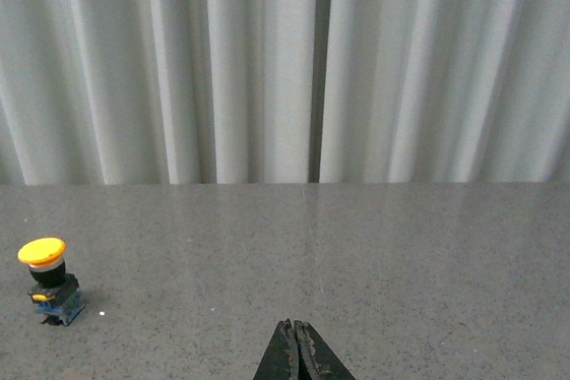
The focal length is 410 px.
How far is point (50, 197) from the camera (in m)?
0.630
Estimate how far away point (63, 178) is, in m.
0.726
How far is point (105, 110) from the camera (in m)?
0.647
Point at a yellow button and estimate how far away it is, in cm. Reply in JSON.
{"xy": [41, 252], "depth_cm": 34.2}
